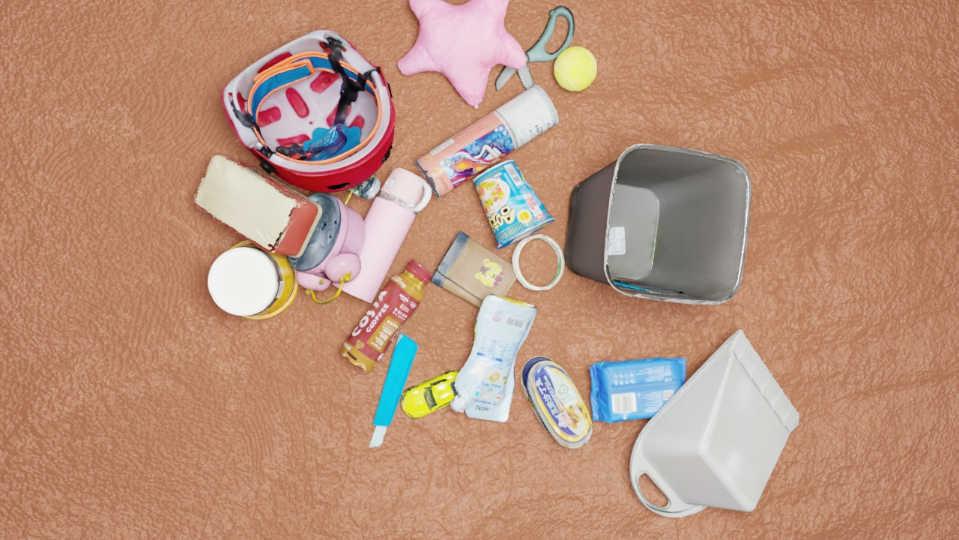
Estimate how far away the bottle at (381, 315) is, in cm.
102.1
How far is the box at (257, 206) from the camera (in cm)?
94.8
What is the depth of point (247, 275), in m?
0.912
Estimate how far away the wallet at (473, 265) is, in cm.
105.1
